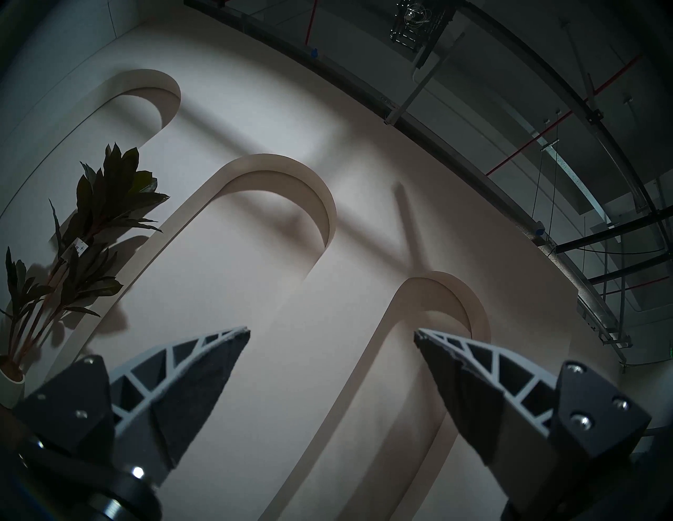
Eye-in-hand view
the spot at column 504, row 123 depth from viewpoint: 3.25 m
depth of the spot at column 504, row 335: 1.65 m
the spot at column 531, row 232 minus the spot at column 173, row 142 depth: 0.66 m
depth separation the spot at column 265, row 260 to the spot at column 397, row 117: 0.29 m
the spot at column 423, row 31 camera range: 0.65 m
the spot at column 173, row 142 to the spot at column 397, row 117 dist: 1.57 m
